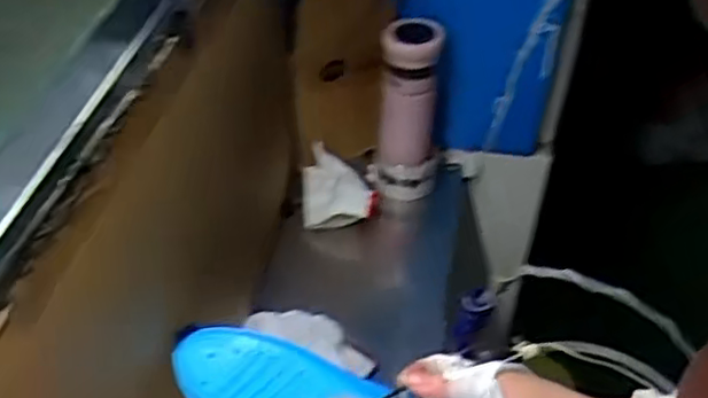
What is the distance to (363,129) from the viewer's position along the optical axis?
112.4cm

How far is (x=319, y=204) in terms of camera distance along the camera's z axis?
998 millimetres

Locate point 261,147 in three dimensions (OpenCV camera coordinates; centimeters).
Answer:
(-12.3, -6.7, 97.0)

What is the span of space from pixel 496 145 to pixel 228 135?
42.2 centimetres

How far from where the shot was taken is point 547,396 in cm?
48.6

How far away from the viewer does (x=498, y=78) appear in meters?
1.06

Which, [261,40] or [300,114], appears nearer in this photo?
[261,40]

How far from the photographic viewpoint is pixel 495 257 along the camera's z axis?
1.20m

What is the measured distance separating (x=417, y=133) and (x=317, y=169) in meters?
0.15

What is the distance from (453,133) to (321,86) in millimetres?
209

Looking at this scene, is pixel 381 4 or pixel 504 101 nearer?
pixel 381 4

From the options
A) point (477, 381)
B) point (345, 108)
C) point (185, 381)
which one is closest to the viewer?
point (477, 381)

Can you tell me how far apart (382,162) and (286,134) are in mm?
138

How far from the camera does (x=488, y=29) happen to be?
1.07 metres

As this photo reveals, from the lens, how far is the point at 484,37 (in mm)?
1074

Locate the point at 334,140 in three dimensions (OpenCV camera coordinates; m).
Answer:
(-0.032, -0.085, 1.098)

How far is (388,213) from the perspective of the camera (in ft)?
3.46

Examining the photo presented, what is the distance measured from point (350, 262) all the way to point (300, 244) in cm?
8.0

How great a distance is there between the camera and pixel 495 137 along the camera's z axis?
1103mm

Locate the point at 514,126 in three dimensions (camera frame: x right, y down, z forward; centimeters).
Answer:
(21.9, -9.9, 108.9)

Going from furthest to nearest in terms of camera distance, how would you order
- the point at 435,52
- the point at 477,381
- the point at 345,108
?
the point at 345,108, the point at 435,52, the point at 477,381

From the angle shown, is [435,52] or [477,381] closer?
[477,381]

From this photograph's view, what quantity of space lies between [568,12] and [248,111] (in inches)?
16.60
